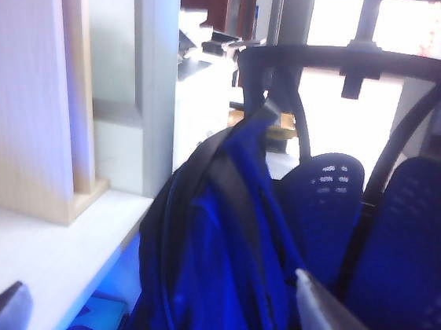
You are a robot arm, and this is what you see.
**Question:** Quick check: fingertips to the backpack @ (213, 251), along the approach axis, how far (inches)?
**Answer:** About 8.2 inches, forward only.

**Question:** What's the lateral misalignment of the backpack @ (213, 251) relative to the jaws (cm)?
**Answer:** Probably 2.5 centimeters to the right.

